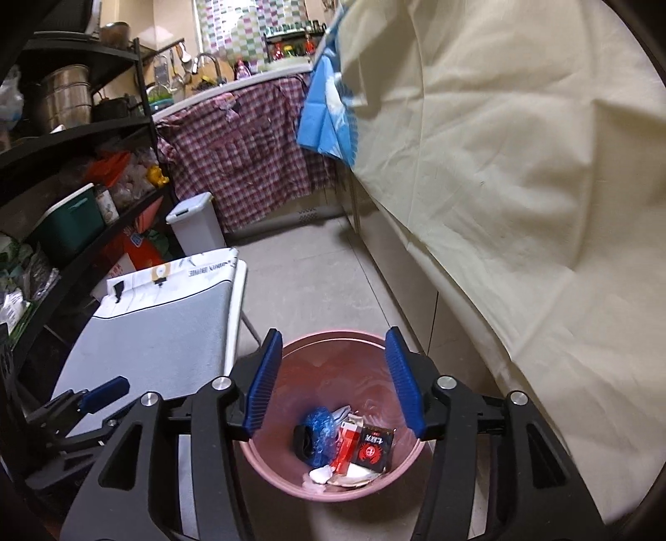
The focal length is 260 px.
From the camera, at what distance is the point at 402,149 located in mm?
271

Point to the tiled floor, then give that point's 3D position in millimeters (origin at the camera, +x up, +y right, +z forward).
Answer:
[316, 275], at (-9, -62, 993)

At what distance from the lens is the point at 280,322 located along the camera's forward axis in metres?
0.826

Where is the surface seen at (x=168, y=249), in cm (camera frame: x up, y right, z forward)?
(12.1, -83.2, 110.1)

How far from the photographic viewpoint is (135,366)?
1.054ft

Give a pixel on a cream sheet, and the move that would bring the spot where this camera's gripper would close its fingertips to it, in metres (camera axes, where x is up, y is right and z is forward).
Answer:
[520, 187], offset (0.087, 0.111, -0.014)

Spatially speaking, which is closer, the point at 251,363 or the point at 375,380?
the point at 251,363

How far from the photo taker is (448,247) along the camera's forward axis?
21.0cm

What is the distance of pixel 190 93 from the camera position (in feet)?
3.813

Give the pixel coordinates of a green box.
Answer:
(69,223)

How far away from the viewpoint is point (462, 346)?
328 mm

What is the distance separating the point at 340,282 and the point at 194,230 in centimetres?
67.7

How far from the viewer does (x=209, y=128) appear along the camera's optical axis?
94.6cm

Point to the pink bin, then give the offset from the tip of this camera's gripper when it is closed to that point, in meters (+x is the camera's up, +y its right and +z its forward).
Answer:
(400, 466), offset (-0.173, 0.072, 0.082)

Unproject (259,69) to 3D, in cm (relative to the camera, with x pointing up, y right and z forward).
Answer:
(136.5, -49.0, 126.1)

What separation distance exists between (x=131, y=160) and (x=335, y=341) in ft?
4.063

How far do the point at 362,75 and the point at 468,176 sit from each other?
0.249m

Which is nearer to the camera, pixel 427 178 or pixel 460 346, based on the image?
pixel 427 178

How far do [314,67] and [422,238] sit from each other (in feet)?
3.184

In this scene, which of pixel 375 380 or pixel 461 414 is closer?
pixel 461 414

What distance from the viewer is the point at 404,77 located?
8.66 inches
